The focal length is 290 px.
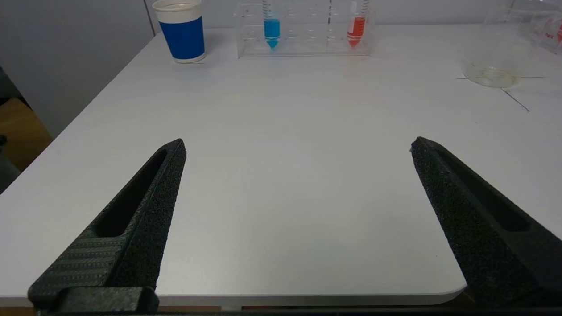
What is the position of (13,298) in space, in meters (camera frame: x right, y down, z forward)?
(-0.194, 0.102, 0.207)

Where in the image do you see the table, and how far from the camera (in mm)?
(283, 144), 331 mm

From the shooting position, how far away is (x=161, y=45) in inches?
22.56

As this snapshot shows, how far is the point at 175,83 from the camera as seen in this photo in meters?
0.450

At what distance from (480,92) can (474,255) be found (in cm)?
42.3

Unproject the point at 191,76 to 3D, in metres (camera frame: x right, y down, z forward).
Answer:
(-0.147, -0.134, 0.468)

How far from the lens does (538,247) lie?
6.8 centimetres

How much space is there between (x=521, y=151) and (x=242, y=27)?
44.9cm

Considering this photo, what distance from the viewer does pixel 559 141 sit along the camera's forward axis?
0.323 m

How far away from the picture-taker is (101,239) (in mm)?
71

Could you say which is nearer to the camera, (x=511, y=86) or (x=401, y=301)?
(x=401, y=301)

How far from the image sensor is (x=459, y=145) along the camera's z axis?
32.3 cm

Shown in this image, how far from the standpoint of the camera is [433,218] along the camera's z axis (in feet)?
0.817

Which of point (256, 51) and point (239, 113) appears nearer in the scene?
point (239, 113)

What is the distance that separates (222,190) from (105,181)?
0.405ft

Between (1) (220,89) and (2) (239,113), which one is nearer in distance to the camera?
(2) (239,113)

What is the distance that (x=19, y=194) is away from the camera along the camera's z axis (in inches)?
11.08

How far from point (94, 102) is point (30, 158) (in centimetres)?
145.9
